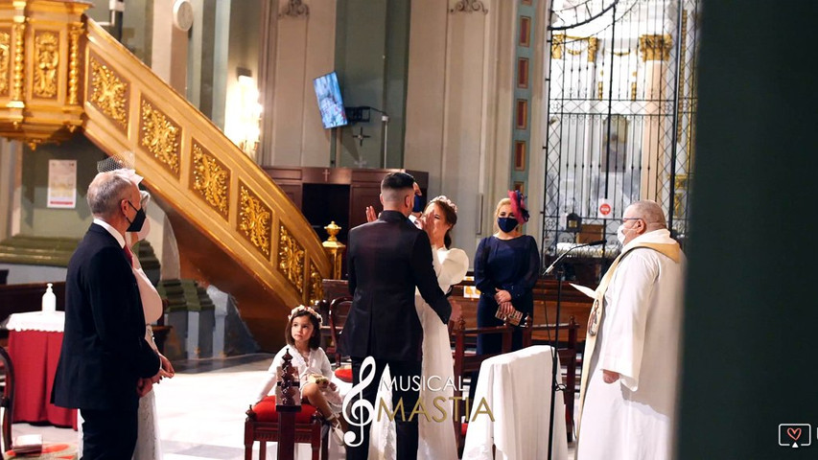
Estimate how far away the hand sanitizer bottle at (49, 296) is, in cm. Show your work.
Opposite edges: (49, 282), (49, 312)
Actual size ≈ 22.7 cm
Size in pixels = 312 - 282 = 30 px
Focal length ≈ 1000 px
Depth = focal length × actual size / size in pixels = 1000 × 22.7 / 30 = 756.7 cm
